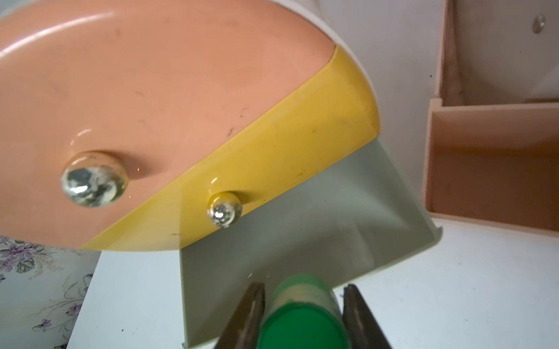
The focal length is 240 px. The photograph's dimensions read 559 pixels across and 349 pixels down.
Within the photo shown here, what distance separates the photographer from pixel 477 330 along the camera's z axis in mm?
182

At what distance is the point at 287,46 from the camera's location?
81 mm

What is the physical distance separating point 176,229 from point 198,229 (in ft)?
0.06

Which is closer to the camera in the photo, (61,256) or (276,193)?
(276,193)

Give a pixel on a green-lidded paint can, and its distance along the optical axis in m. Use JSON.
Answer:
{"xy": [301, 333], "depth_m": 0.073}

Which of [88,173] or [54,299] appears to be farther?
[54,299]

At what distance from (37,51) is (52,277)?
619 millimetres

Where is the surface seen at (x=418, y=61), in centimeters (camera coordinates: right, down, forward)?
(15.4, -11.6, 24.7)

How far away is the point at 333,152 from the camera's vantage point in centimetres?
14.6

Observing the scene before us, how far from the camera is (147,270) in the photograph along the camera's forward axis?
429 mm

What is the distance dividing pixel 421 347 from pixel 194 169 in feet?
0.74

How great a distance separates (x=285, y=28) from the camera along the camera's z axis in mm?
77

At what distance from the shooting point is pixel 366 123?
0.13 meters

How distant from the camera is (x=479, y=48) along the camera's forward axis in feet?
0.56

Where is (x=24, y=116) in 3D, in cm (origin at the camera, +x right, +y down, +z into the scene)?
(-8.3, -1.8, 8.4)

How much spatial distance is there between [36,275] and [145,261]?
23.7cm

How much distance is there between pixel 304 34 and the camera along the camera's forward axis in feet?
0.26

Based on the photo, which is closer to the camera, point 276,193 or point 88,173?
point 88,173
